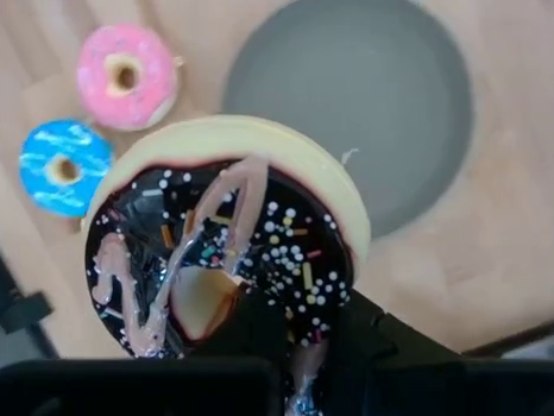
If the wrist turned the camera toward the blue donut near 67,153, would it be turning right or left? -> left
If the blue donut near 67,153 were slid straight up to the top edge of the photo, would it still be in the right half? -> no
